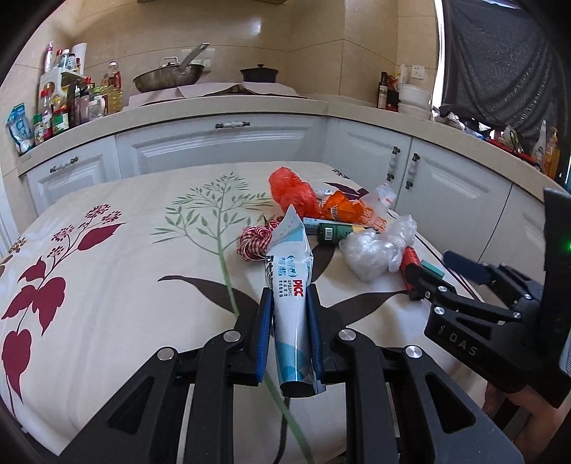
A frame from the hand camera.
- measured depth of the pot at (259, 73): 79 cm.
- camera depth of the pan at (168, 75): 55 cm.
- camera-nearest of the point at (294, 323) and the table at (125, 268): The point at (294, 323).
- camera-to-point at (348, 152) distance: 79 cm.
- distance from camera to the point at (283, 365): 8 cm.
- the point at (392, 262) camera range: 17 cm.
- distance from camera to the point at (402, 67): 80 cm.
